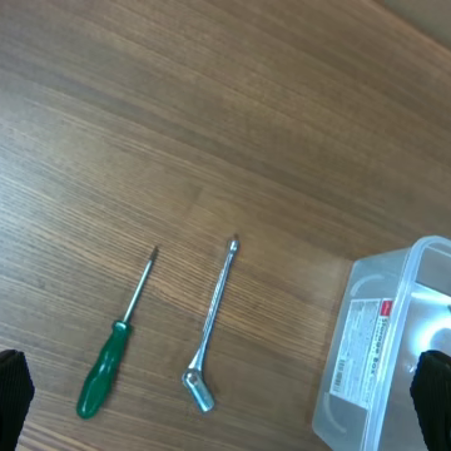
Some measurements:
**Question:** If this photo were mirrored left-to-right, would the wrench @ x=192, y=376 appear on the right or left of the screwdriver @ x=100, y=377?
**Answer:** left

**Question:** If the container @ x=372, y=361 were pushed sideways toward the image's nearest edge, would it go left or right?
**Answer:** right

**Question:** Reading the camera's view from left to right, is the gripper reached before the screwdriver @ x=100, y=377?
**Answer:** no

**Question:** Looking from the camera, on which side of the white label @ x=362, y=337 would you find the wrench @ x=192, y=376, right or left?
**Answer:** left

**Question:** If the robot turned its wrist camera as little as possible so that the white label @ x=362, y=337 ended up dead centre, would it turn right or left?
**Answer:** right

